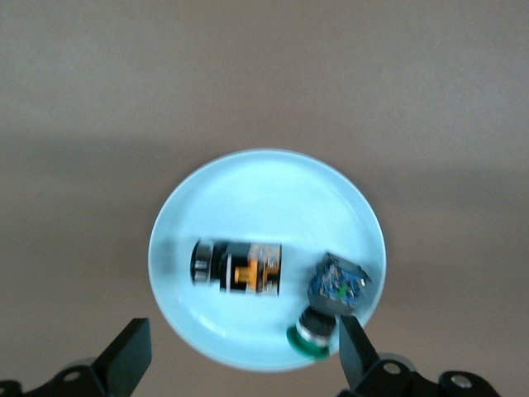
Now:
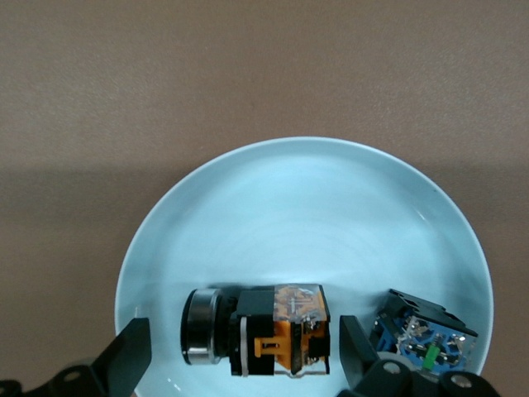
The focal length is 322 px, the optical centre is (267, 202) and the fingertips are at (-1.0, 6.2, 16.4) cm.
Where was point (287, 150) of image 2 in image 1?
[266, 156]
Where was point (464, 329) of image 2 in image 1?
[364, 277]
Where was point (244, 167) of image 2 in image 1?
[237, 165]
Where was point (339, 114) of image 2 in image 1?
[302, 134]
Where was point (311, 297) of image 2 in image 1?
[273, 251]
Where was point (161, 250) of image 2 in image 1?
[180, 213]
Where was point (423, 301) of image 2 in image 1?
[346, 260]
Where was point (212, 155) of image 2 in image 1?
[218, 154]
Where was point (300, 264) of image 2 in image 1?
[269, 229]
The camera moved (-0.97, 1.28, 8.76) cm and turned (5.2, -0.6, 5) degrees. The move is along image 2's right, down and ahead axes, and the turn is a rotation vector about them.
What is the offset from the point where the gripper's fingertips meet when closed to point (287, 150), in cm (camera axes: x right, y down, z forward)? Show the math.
In image 1: (266, 156)
Lens distortion: small
Without the rotation = (266, 156) rotated by (-5.2, 0.6, -5) degrees = (267, 186)
Disparity in y = 186 − 150 = 36 px
Pixels from centre = 186 − 202 = -16 px
Depth = (focal length × move down − pixels from centre × move ahead) ÷ disparity = (322 × 1.28 − (-16) × 8.76) ÷ 36 = (412.16 − (-140.16)) ÷ 36 = 552.32 ÷ 36 = 15.3 cm
Right of the camera = (x − centre x) × depth ÷ focal length = (287 − 267) × 15.3 ÷ 322 = 1.0 cm
Down from the camera = (y − centre y) × depth ÷ focal length = (150 − 202) × 15.3 ÷ 322 = -2.5 cm
Offset = (right, down, depth) − fingertips = (1.0, -2.5, 15.3) − (-1.0, 6.2, 16.4) = (2.0, -8.7, -1.1) cm
Between the fingers? no
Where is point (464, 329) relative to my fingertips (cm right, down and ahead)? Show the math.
In image 1: (364, 277)
Lens distortion: small
Without the rotation = (364, 277) rotated by (-5.2, 0.6, -5) degrees = (378, 300)
Disparity in x = 378 − 464 = -86 px
Pixels from centre = 378 − 267 = 111 px
Depth = (focal length × move right − pixels from centre × move ahead) ÷ disparity = (322 × (-0.97) − 111 × 8.76) ÷ (-86) = (-312.34 − 972.36) ÷ (-86) = -1284.7 ÷ (-86) = 14.9 cm
Right of the camera = (x − centre x) × depth ÷ focal length = (464 − 267) × 14.9 ÷ 322 = 9.1 cm
Down from the camera = (y − centre y) × depth ÷ focal length = (329 − 202) × 14.9 ÷ 322 = 5.9 cm
Offset = (right, down, depth) − fingertips = (9.1, 5.9, 14.9) − (-1.0, 6.2, 16.4) = (10.1, -0.3, -1.5) cm
Between the fingers? no
